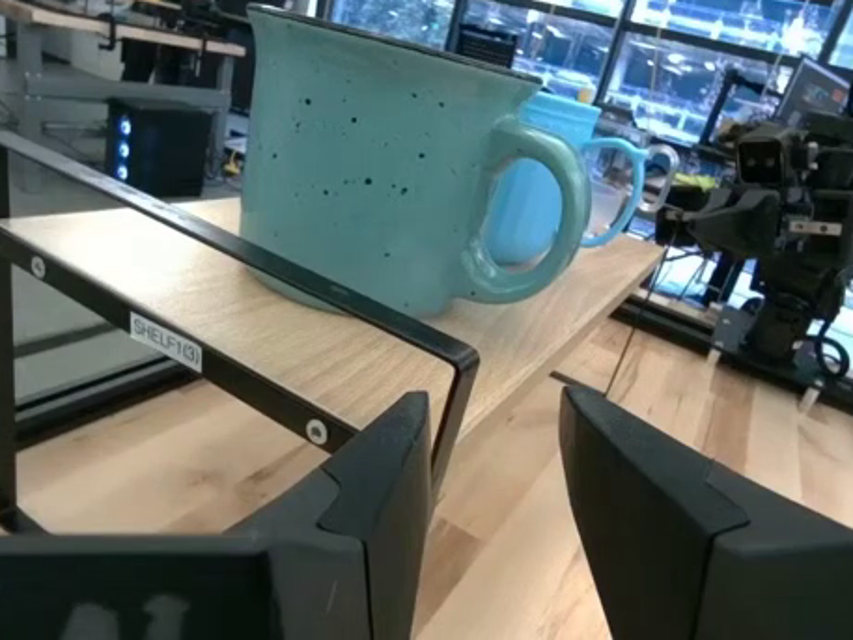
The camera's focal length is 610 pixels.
Need to align with the teal mug: what's my horizontal and vertical correction in cm? Reply in plain English.
The sideways and vertical offset from the gripper's axis to the teal mug is 3.0 centimeters to the left and 3.5 centimeters up.
Moving forward 20 centimeters along where it's aimed, does the hand stay short of the teal mug?
no
